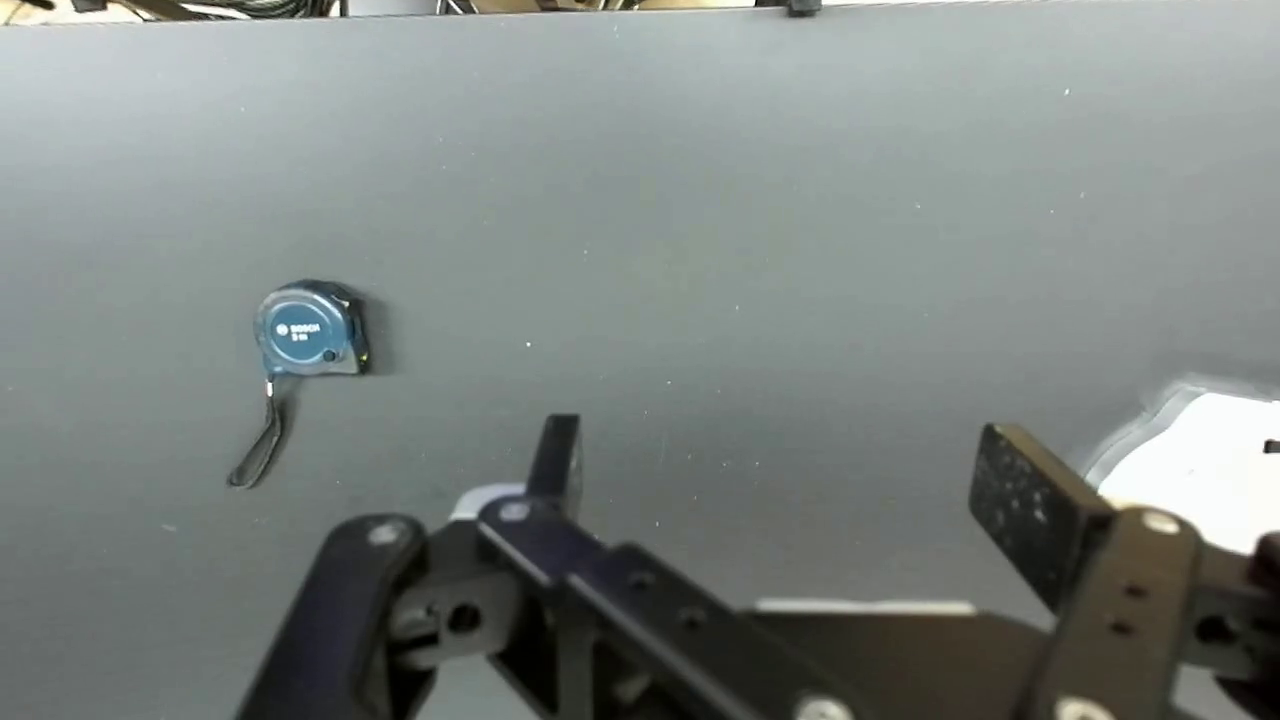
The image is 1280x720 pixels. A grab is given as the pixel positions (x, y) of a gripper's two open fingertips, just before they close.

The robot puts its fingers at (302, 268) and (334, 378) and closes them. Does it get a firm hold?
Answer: Yes

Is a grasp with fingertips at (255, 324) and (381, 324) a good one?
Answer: Yes

